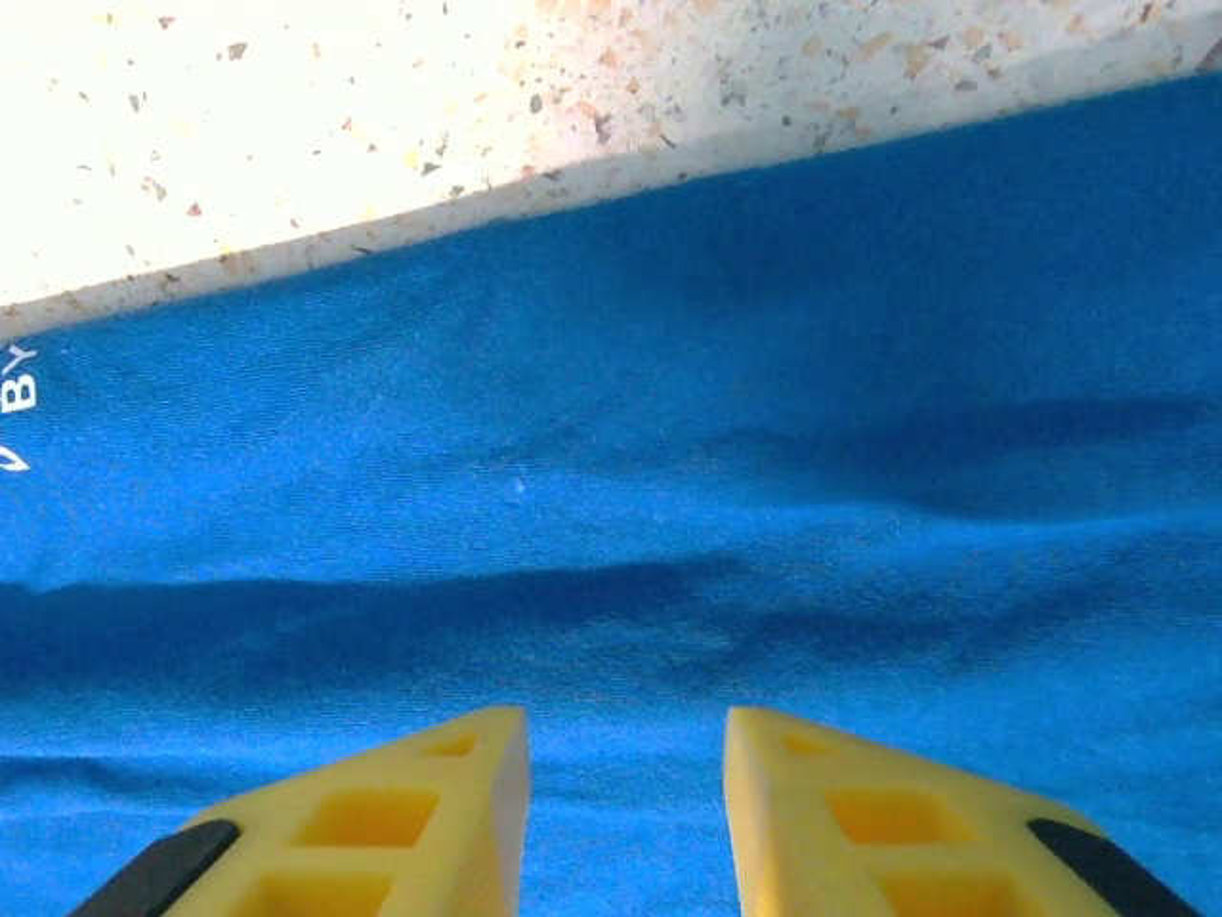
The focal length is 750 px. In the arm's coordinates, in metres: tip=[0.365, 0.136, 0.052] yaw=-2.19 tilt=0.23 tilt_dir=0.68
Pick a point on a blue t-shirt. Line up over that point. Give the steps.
Blue t-shirt: pixel (669, 440)
Going straight down, the gripper lands at: (671, 587)
Offset right in the picture ≈ -0.001 m
Offset up in the picture ≈ 0.027 m
Picture right, in the arm's axes = (cos(yaw), sin(yaw)) = (cos(-2.19), sin(-2.19)) = (-0.580, -0.814)
Picture up, in the arm's axes = (-sin(yaw), cos(yaw)) = (0.814, -0.580)
Move = offset right × picture right + offset up × picture up = -0.001 × (-0.580, -0.814) + 0.027 × (0.814, -0.580) = (0.023, -0.015) m
Goal = tip + move = (0.365, 0.136) + (0.023, -0.015) = (0.388, 0.121) m
Length of the move = √(0.023² + (-0.015)²) = 0.027 m
Lined up before the move (within 0.02 m)? 0.027 ≥ 0.02, so no
